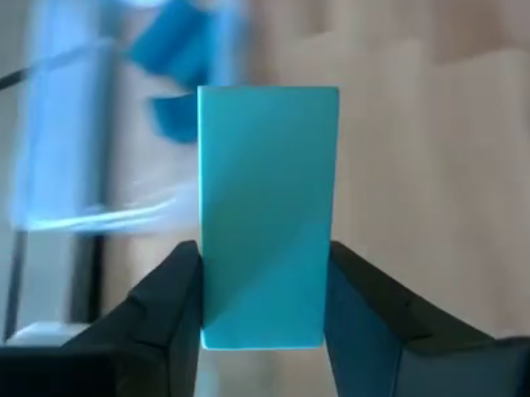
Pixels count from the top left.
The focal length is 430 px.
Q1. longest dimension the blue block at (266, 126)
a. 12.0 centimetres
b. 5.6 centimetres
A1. b. 5.6 centimetres

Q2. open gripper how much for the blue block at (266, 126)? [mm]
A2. 27 millimetres.

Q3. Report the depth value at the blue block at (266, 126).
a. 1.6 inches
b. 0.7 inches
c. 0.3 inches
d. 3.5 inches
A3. d. 3.5 inches

